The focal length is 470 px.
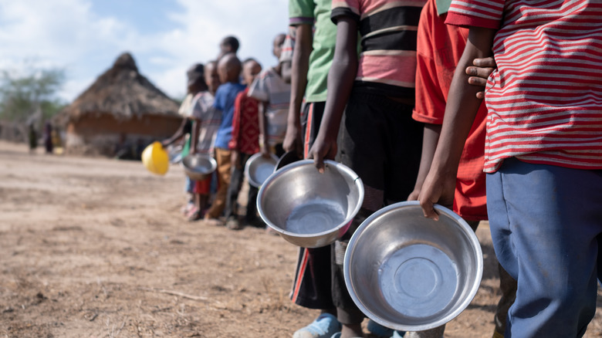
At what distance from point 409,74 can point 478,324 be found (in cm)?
137

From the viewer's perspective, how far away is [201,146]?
571cm

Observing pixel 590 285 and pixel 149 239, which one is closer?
pixel 590 285

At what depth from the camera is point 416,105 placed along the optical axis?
1.64 metres

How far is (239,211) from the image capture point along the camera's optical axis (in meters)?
6.32

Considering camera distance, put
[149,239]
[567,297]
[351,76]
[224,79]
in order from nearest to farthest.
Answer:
[567,297] < [351,76] < [149,239] < [224,79]

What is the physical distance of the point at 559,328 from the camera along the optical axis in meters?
1.12

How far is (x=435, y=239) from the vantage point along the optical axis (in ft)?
5.04

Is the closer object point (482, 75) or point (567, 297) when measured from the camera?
point (567, 297)

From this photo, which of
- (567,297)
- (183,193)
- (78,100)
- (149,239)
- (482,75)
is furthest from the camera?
(78,100)

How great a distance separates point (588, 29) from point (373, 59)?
31.3 inches

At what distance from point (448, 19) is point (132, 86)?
20683 millimetres

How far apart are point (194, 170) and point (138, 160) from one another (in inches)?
604

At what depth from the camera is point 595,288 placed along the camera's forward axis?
3.84ft

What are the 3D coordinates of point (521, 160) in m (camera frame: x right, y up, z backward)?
(0.56, 0.02, -1.19)

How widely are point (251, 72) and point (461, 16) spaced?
14.3ft

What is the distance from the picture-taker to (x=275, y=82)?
15.4 ft

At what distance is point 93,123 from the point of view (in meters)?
19.6

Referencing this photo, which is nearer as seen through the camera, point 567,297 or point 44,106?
point 567,297

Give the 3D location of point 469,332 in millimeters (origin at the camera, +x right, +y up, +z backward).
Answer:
(809, -787, -2262)

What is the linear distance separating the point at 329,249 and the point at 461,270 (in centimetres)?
81

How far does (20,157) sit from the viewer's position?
17.0 metres

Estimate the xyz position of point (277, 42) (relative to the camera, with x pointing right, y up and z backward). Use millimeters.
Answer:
(-255, 1367, -5105)
